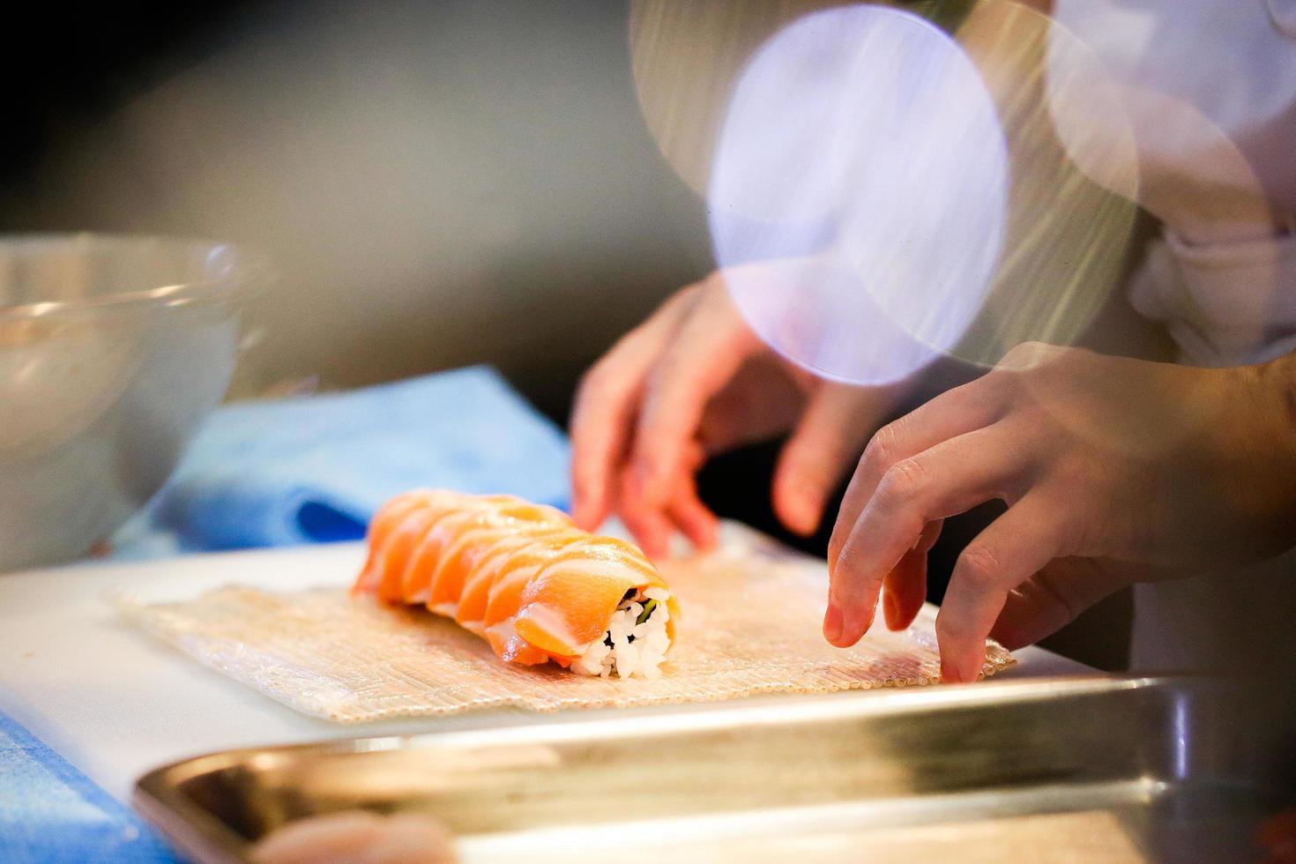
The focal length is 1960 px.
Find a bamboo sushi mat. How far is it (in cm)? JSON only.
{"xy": [460, 673], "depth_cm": 60.6}
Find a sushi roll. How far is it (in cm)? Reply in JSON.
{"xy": [521, 580], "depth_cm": 62.0}
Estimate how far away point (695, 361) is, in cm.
77.6
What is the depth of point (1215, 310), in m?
0.698
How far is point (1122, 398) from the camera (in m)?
0.580
